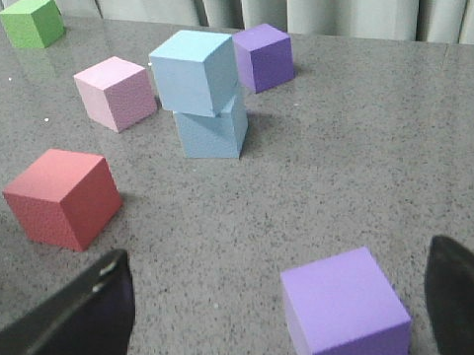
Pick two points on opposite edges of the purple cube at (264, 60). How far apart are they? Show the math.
Real size ≈ 8.3 cm
Edge pixels: (259, 25), (269, 88)
Apparent size = √((269 − 259)² + (88 − 25)²) = 64 px
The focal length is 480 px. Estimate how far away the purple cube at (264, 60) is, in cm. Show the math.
Distance from the camera = focal length × real size / apparent size = 480 × 8.3 / 64 = 62.3 cm
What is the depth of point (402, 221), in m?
0.420
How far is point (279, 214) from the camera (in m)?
0.441
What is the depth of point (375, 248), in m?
0.399
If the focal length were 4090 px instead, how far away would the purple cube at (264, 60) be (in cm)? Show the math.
Distance from the camera = focal length × real size / apparent size = 4090 × 8.3 / 64 = 530.4 cm
